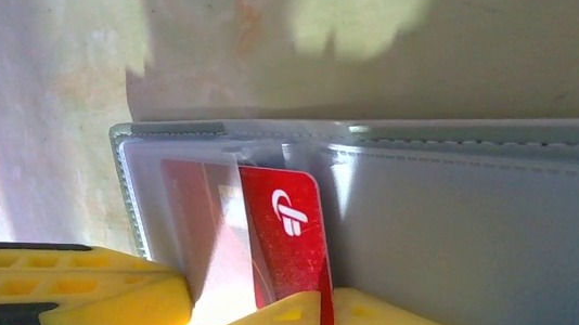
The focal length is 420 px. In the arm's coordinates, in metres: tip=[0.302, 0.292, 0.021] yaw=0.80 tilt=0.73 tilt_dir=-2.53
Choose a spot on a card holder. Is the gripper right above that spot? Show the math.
Card holder: at (490, 244)
Where the gripper would land: (342, 299)
Offset right in the image ≈ 0.032 m
Offset up in the image ≈ 0.026 m
Image right, in the arm's axes = (cos(yaw), sin(yaw)) = (cos(0.80), sin(0.80)) = (0.697, 0.717)
Image up, in the arm's axes = (-sin(yaw), cos(yaw)) = (-0.717, 0.697)
Move = offset right · image right + offset up · image up = 0.032 · (0.697, 0.717) + 0.026 · (-0.717, 0.697) = (0.004, 0.041) m
New position = tip + move = (0.302, 0.292) + (0.004, 0.041) = (0.306, 0.333) m
Length of the move = √(0.004² + 0.041²) = 0.041 m
Lined up (within 0.02 m)? 0.041 ≥ 0.02, so no
